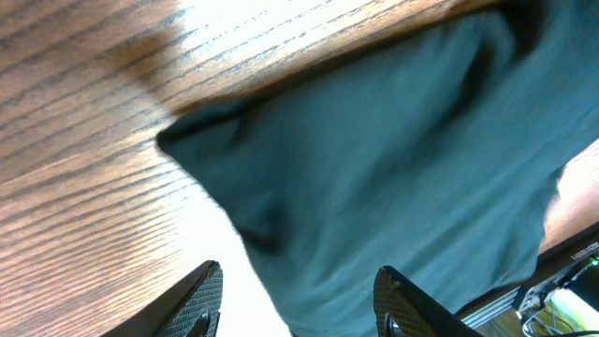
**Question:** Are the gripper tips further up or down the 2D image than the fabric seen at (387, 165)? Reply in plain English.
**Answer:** In the 2D image, the gripper tips appear further down.

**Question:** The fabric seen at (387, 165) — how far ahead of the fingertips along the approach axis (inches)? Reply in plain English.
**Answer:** Projected onto the approach axis, the distance from the fingertips to the fabric seen at (387, 165) comes to 3.3 inches.

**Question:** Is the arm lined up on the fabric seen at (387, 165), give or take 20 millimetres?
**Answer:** No.

